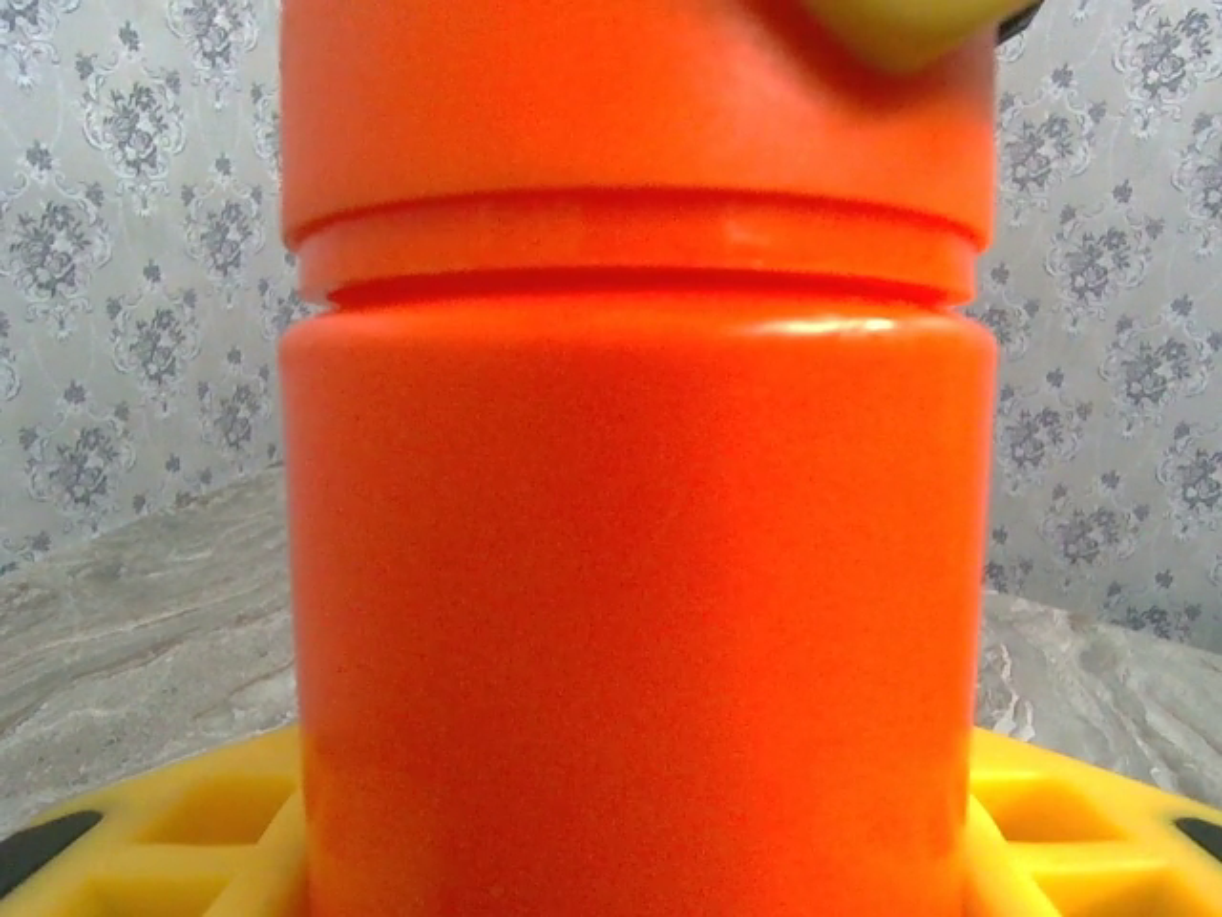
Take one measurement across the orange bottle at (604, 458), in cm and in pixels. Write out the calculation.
Physical span ~ 5.0 cm
Opposite edges: (289, 458), (986, 458)
Span in pixels = 986 - 289 = 697 px
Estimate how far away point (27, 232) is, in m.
0.393
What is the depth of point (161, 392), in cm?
48.9
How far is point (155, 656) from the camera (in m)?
0.357
